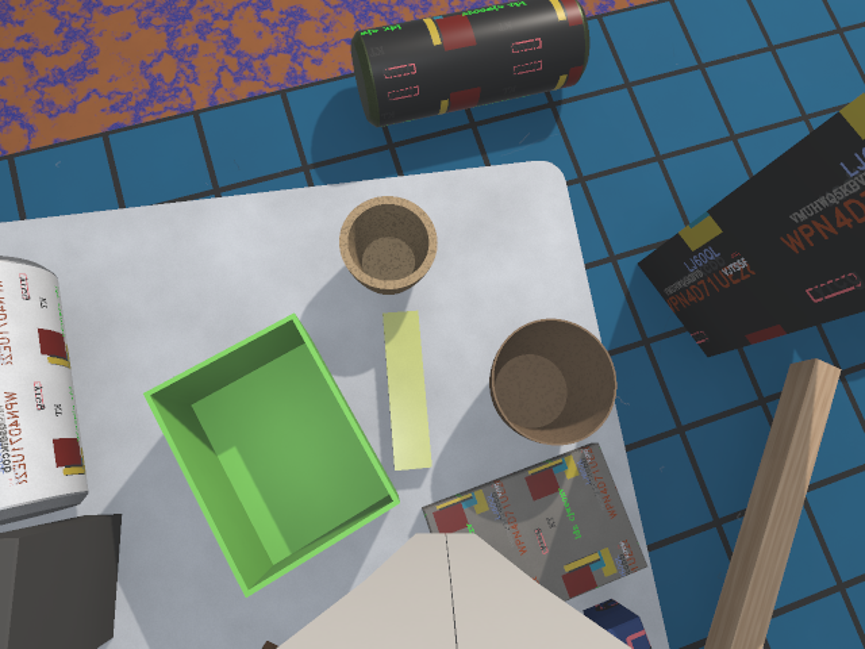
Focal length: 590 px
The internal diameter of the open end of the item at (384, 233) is 43 mm.
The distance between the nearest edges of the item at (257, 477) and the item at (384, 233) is 36 mm.
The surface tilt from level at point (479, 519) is 0 degrees.
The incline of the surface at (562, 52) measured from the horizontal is 46 degrees.
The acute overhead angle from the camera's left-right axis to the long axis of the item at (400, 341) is 85 degrees.
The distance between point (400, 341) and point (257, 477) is 107 mm.
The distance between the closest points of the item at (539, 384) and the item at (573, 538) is 14 mm.
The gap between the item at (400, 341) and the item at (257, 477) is 5 mm.
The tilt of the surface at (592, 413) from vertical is 9 degrees.
